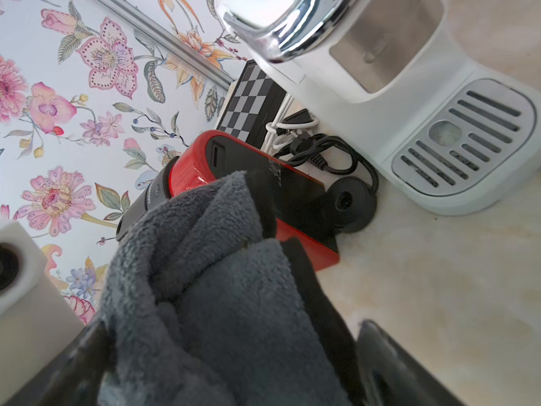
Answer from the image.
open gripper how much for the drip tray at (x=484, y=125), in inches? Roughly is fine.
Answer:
3in.
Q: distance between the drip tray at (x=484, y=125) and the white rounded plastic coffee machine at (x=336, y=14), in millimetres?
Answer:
204mm.
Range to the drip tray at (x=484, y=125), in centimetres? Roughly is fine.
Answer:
23cm.
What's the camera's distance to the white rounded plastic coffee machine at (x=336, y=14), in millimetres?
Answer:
118mm.
